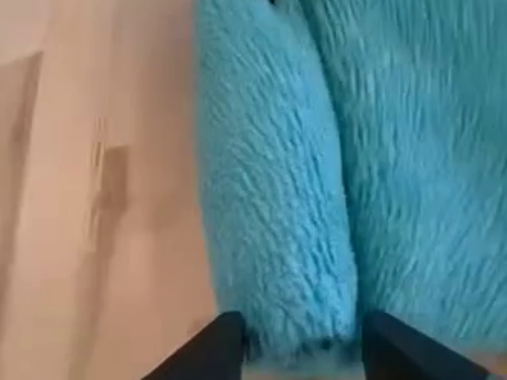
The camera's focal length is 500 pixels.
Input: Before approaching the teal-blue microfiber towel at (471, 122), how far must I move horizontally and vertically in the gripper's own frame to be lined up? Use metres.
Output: right: 0.041, then up: 0.042
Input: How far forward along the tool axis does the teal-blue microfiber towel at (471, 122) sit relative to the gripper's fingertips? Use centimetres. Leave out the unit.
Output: 2.9
